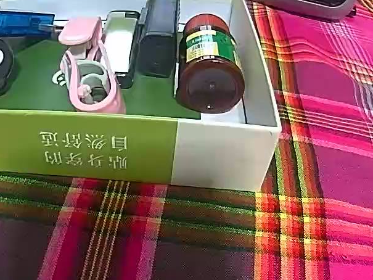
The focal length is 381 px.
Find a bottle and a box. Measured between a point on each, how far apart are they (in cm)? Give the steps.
Bottle: pixel (211, 64), depth ≈ 15.7 cm
Box: pixel (44, 148), depth ≈ 14.1 cm
Gap in the image plane ≈ 7.8 cm
Depth gap = 15.7 - 14.1 = 1.6 cm
Distance = sqrt(gap in the image plane^2 + depth gap^2) = sqrt(7.8^2 + 1.6^2) = 8.0 cm
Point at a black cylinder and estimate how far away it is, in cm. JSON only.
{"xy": [158, 35], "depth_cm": 17.6}
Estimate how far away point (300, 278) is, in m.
0.127
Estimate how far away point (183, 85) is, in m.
0.168
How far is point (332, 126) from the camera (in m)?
0.176
